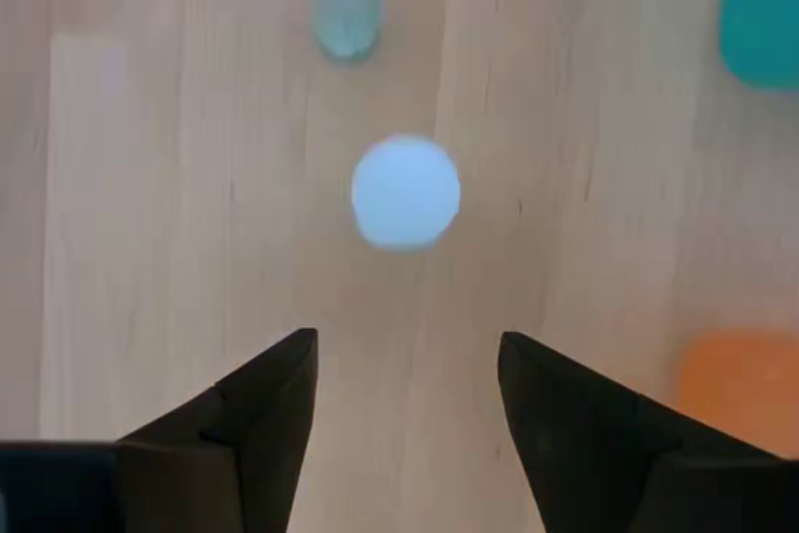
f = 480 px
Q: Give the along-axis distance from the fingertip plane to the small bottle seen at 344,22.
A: about 0.093 m
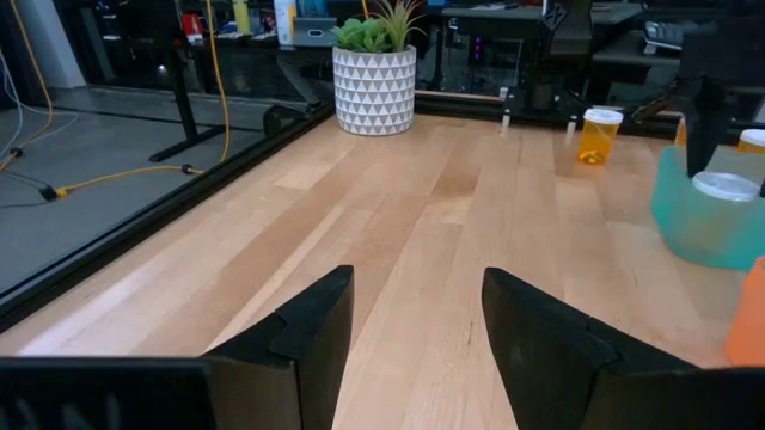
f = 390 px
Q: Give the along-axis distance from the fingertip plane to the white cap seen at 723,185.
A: about 0.215 m
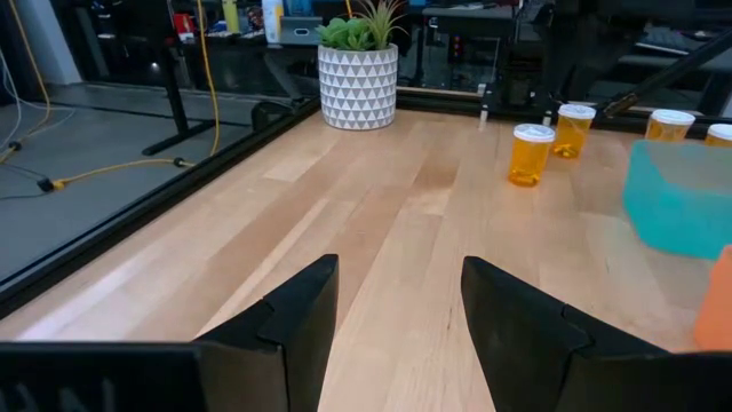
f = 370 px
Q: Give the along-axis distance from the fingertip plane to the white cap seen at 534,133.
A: about 0.346 m
